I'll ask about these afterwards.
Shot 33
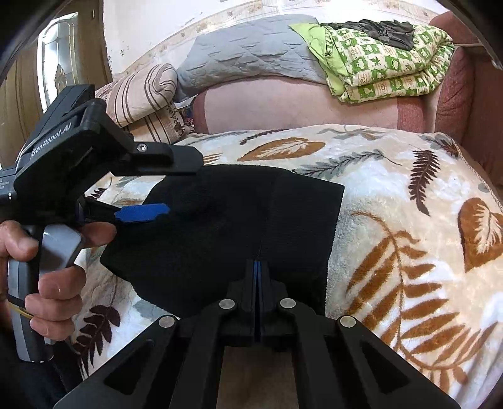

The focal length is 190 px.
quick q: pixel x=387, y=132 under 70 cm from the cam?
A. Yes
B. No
A

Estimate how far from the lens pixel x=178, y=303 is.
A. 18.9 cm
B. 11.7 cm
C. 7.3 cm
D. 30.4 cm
B

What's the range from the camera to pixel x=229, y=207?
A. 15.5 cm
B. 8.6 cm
A

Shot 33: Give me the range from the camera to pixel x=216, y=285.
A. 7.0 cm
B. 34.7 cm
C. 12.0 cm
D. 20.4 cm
C

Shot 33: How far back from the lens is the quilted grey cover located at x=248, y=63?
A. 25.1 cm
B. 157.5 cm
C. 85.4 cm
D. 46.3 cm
D

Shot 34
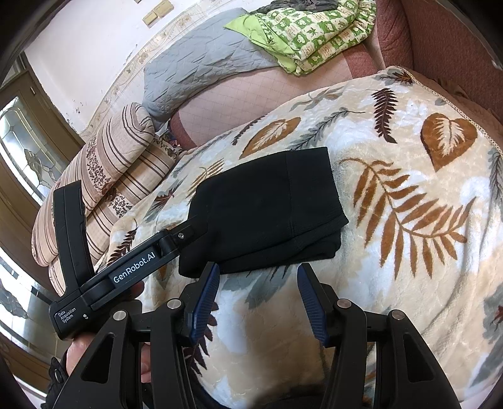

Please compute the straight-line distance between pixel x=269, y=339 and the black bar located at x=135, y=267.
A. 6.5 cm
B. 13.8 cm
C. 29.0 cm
B

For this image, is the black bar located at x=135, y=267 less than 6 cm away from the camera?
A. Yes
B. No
B

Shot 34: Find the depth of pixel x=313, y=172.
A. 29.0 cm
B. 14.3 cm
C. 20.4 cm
C

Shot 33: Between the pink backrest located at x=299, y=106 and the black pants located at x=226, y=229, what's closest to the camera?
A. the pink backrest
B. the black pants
B

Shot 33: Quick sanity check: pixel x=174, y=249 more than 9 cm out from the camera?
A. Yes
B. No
A

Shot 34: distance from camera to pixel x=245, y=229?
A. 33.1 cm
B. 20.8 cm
B

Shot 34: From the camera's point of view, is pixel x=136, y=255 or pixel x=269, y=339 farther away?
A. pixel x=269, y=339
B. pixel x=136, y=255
A

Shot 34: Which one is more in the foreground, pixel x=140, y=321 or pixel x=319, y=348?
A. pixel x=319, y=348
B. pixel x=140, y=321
B

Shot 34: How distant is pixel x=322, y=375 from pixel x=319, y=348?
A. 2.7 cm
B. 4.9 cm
A

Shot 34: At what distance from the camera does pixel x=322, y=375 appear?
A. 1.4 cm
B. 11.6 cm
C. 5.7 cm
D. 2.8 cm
B

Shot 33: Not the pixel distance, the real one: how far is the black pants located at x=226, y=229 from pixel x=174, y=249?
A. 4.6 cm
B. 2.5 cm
A

